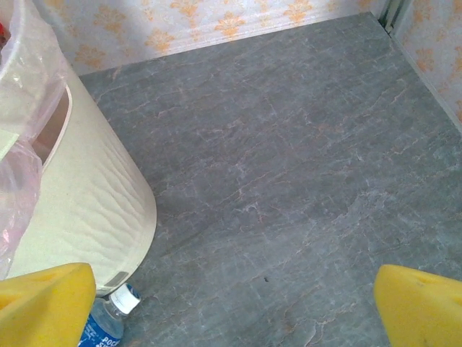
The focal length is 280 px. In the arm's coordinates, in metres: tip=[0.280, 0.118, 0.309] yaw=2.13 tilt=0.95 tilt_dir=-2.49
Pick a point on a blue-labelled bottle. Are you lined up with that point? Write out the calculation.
Blue-labelled bottle: pixel (107, 325)
Going straight down, the gripper lands at: (265, 310)
Offset right in the image ≈ -0.177 m
Offset up in the image ≈ -0.018 m
Image right, in the arm's axes = (cos(yaw), sin(yaw)) = (cos(2.13), sin(2.13)) = (-0.531, 0.848)
Image up, in the arm's axes = (-sin(yaw), cos(yaw)) = (-0.848, -0.531)
Move = offset right × image right + offset up × image up = -0.177 × (-0.531, 0.848) + (-0.018) × (-0.848, -0.531) = (0.109, -0.141) m
Goal = tip + move = (0.280, 0.118) + (0.109, -0.141) = (0.389, -0.023) m
Length of the move = √(0.109² + (-0.141)²) = 0.178 m
Lined up (within 0.02 m)? 0.178 ≥ 0.02, so no
